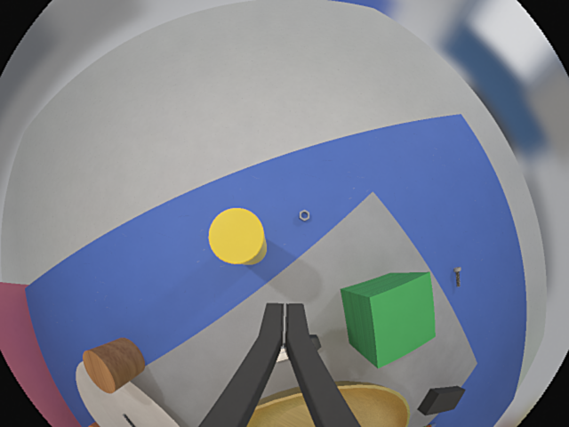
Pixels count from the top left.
estimated depth of the nut at 304,212 - 19.0 cm.
the bolt at 457,275 distance to camera - 17.9 cm.
direct distance the spot at pixel 485,236–the cylinder at 237,237 - 38.2 cm.
depth of the cylinder at 237,237 - 10.6 cm.
farther object (the cube at 389,315 | the spot at pixel 196,313) - The spot at pixel 196,313.
